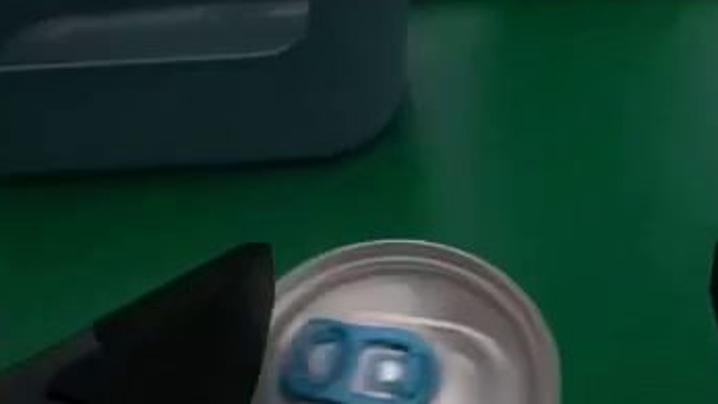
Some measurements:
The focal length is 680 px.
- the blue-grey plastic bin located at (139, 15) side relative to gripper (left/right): left
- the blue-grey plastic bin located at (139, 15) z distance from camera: 45.4 cm
